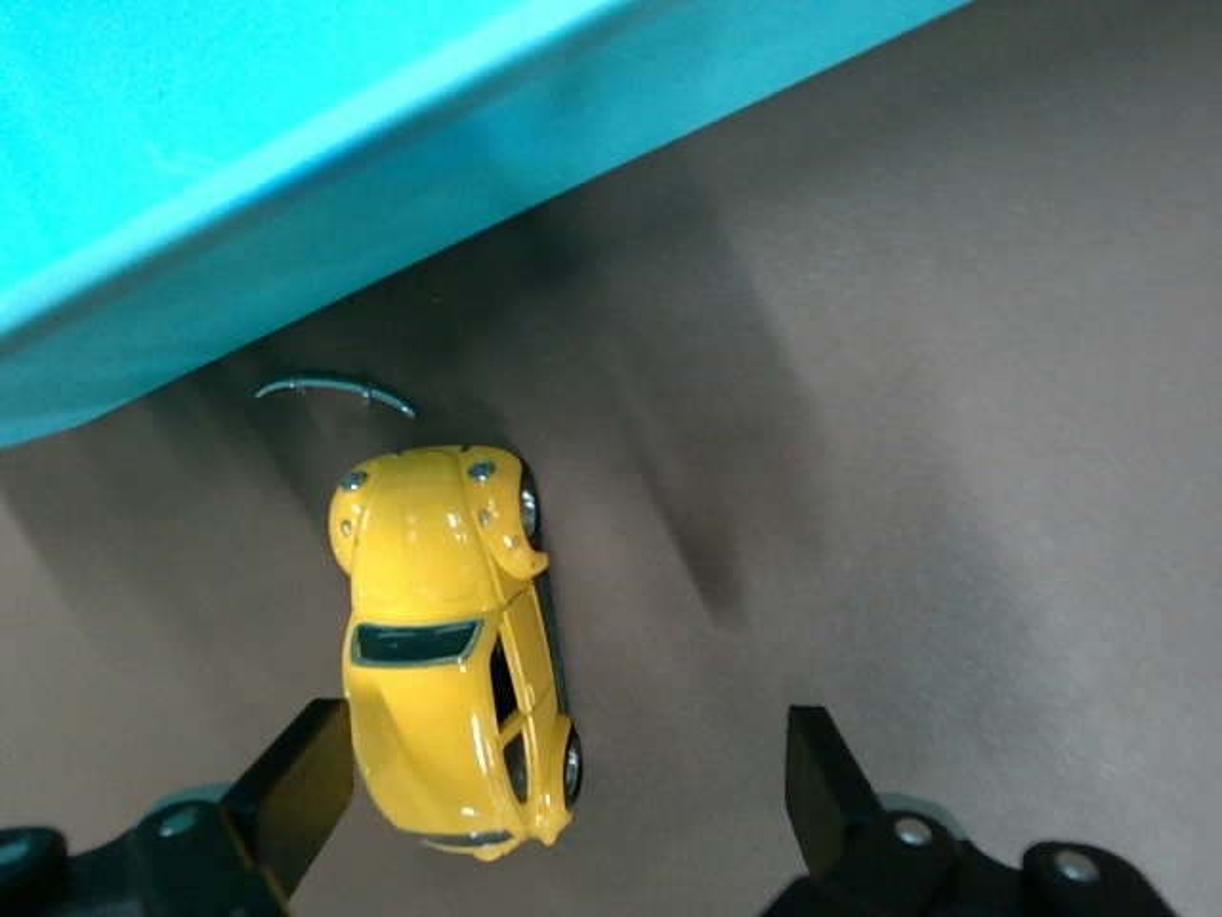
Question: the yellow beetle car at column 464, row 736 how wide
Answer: Roughly 2.0 inches

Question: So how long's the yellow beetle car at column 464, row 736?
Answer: Roughly 4.0 inches

